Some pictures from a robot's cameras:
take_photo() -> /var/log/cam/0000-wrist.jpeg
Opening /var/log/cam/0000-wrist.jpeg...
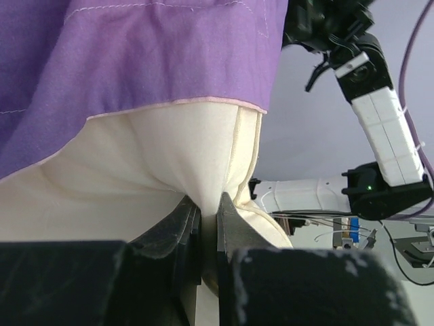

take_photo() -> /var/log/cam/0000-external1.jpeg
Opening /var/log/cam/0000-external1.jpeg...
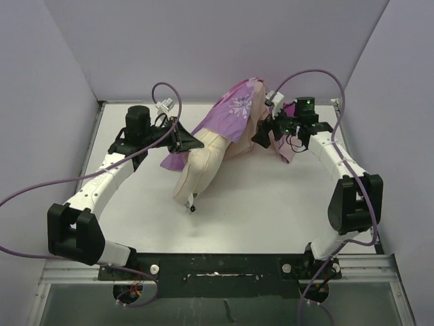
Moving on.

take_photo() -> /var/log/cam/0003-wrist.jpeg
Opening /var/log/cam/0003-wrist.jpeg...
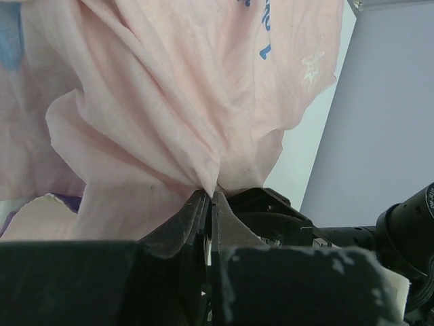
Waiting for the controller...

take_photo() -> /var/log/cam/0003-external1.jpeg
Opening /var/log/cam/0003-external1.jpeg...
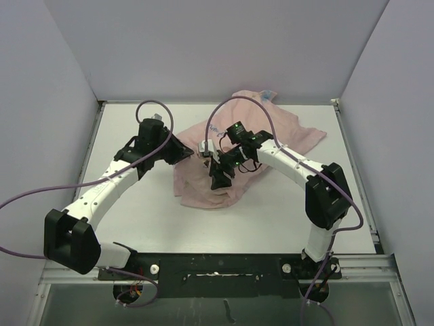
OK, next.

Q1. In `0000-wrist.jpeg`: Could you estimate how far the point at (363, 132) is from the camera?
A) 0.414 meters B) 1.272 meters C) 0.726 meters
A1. C

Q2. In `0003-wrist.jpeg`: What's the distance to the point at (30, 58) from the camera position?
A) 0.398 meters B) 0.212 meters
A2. B

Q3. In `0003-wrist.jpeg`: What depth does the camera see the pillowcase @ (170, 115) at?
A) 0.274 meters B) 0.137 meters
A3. B

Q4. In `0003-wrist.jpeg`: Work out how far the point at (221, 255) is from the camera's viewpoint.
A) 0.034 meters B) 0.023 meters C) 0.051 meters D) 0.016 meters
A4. A

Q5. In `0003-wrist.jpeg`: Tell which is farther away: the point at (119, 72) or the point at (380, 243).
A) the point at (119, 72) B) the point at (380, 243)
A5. B

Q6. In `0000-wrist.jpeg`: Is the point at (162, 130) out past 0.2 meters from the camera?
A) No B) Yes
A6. A

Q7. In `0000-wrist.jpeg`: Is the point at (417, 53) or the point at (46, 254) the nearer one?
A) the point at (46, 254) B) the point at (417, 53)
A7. A

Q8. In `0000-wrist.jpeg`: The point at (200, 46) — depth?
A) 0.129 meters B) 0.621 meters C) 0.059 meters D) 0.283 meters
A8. A

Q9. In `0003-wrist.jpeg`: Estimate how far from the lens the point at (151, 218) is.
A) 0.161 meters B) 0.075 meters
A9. A

